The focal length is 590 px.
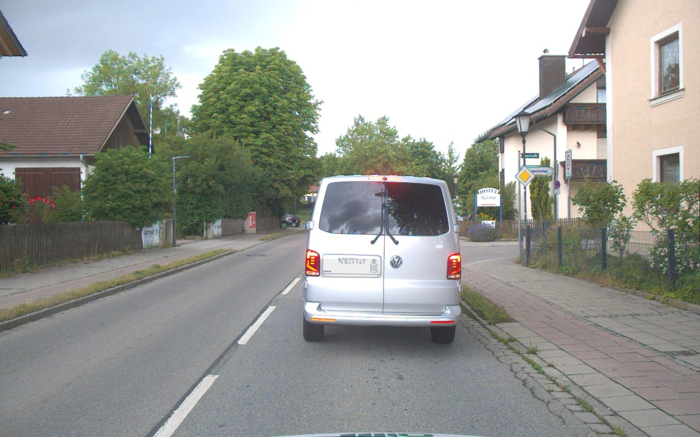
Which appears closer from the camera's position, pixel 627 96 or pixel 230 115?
pixel 627 96

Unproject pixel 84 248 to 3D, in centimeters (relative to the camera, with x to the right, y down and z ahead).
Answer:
(-789, 94, 1709)

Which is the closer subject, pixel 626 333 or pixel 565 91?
pixel 626 333

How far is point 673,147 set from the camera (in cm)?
1453

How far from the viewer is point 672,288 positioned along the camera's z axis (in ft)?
31.2

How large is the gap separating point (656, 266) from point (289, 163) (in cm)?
3753

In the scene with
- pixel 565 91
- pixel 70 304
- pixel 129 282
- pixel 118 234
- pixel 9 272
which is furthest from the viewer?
pixel 565 91

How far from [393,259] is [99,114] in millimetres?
36607

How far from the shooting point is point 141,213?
825 inches

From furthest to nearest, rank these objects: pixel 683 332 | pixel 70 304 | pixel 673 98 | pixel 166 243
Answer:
pixel 166 243, pixel 673 98, pixel 70 304, pixel 683 332

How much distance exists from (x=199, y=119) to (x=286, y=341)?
42419mm

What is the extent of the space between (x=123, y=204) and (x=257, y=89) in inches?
1060

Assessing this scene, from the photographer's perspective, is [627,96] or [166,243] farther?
[166,243]

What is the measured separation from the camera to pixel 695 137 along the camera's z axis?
1368 centimetres

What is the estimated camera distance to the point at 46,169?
3503 centimetres

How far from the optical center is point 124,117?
40.6 m

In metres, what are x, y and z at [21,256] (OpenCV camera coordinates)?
(-7.80, 0.93, 13.75)

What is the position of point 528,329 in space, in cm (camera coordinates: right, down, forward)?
(234, 148, 799)

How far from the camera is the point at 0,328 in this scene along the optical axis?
756 cm

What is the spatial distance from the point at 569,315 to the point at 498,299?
1.71 metres

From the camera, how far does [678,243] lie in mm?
10111

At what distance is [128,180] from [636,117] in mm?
16474

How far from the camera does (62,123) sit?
123 ft
